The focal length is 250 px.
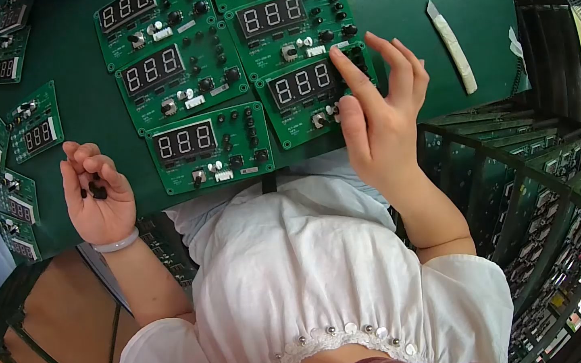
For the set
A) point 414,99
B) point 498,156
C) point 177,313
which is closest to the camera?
point 414,99

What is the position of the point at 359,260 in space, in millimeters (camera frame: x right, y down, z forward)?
(72, 81, 241)

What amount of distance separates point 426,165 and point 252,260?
2.154 ft

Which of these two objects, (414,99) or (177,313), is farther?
(177,313)

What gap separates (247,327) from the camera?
0.201 m

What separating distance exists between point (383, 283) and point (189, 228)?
1.294 ft

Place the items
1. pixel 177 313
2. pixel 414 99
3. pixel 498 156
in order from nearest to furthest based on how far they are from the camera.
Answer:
pixel 414 99
pixel 177 313
pixel 498 156

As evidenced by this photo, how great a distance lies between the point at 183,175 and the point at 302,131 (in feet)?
0.425

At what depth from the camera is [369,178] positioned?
230 millimetres

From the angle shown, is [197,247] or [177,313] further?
[197,247]

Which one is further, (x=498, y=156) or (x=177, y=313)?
(x=498, y=156)

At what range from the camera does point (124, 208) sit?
222 millimetres

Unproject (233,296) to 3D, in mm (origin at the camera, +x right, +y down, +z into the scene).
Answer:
(-55, 113, 222)

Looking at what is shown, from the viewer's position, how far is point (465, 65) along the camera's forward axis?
0.793ft

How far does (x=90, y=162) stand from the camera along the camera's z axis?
14.2 centimetres

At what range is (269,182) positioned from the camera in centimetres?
42.0

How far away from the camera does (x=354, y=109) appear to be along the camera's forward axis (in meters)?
0.195

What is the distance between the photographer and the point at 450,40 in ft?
0.742

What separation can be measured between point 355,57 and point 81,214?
1.064 ft

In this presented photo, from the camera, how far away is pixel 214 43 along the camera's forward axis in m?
0.195

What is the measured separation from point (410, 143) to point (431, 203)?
8.7cm

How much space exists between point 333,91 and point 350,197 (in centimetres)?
23.8

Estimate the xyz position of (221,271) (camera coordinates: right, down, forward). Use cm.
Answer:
(-7.3, 9.6, 24.7)
